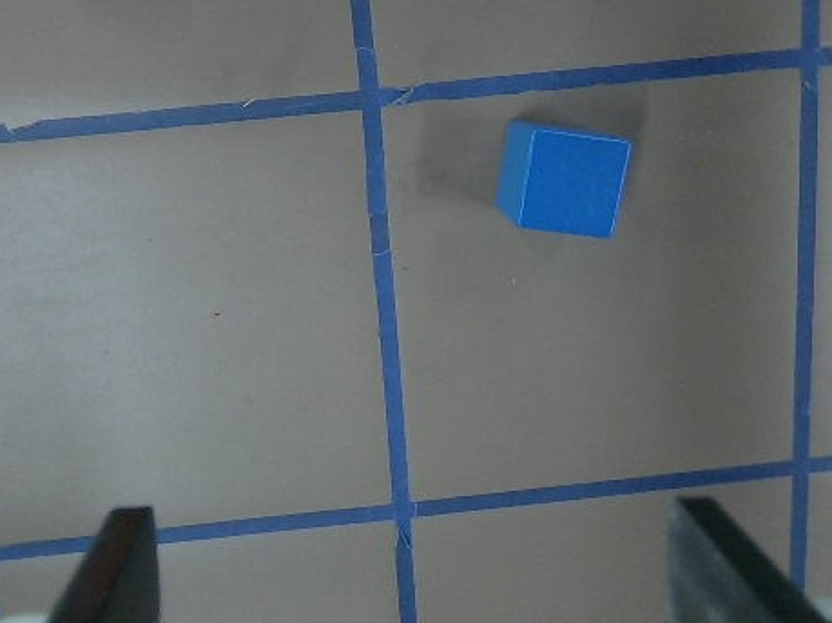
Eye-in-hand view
Tell me the distance from the viewpoint to the blue block @ (564, 176). Give it in inches. Around 16.0 inches.
What gripper opening do I need for the blue block @ (564, 176), in inches? Around 2.4 inches.
